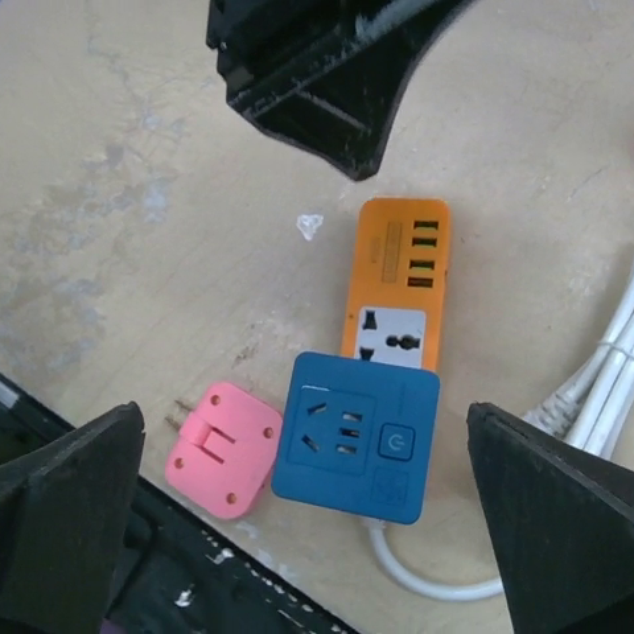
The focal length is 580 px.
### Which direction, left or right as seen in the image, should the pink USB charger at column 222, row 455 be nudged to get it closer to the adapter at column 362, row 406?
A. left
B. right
B

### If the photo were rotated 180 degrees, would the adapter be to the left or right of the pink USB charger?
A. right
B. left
B

